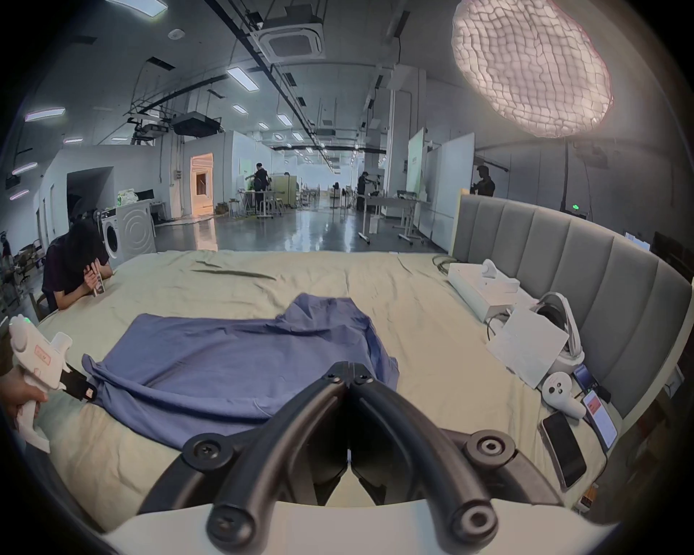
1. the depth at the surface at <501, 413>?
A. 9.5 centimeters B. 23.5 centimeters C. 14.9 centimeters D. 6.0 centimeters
B
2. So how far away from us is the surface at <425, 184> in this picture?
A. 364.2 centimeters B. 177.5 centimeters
A
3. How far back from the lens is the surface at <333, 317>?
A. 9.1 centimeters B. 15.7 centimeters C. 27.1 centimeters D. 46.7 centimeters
D
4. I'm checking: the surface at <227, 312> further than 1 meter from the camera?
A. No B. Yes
A
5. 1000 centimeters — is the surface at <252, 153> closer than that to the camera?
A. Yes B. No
A
